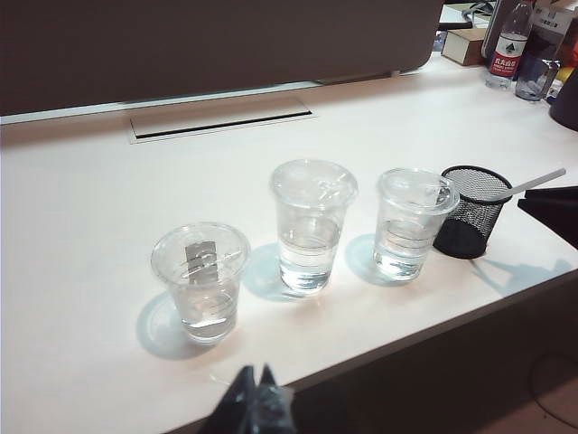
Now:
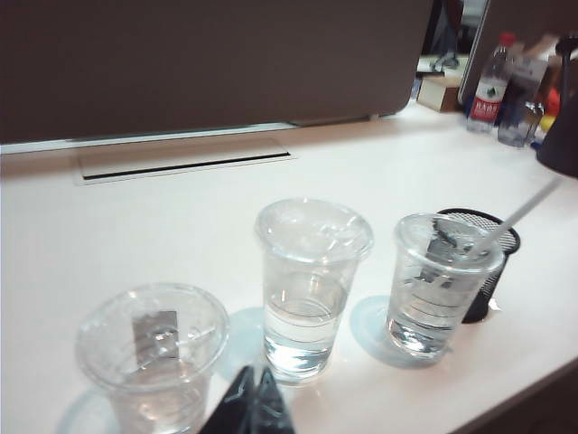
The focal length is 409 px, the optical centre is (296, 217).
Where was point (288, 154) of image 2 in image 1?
[310, 112]
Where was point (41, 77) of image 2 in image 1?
[98, 49]
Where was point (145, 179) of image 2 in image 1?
[187, 138]
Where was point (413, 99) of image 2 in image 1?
[437, 52]
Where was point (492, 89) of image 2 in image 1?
[511, 45]
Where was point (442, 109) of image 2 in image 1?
[465, 63]
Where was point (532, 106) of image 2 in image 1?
[549, 61]
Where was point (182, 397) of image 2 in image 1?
[219, 297]
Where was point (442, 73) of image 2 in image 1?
[470, 24]
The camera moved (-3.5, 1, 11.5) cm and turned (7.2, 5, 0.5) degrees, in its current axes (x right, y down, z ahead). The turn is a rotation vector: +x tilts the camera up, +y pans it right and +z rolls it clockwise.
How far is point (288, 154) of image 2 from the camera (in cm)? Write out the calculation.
Same point in image 1: (310, 112)
Lens distortion: small
With the camera's turn undone = (310, 112) rotated by (-7.2, -5, -0.5) degrees = (274, 165)
Parallax in x = 274 - 288 = -14 px
Pixels from centre = 274 - 296 = -22 px
Depth = (focal length · move right - pixels from centre · move ahead) / parallax = (409 · (-3.5) - (-22) · 11.5) / (-14) = (-1431.5 - (-253)) / (-14) = -1178.5 / (-14) = 84.2 cm
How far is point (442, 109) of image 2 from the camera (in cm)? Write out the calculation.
Same point in image 1: (465, 63)
Lens distortion: small
With the camera's turn undone = (465, 63) rotated by (-7.2, -5, -0.5) degrees = (418, 122)
Parallax in x = 418 - 442 = -24 px
Pixels from centre = 418 - 296 = 122 px
Depth = (focal length · move right - pixels from centre · move ahead) / parallax = (409 · (-3.5) - 122 · 11.5) / (-24) = (-1431.5 - 1403) / (-24) = -2834.5 / (-24) = 118.1 cm
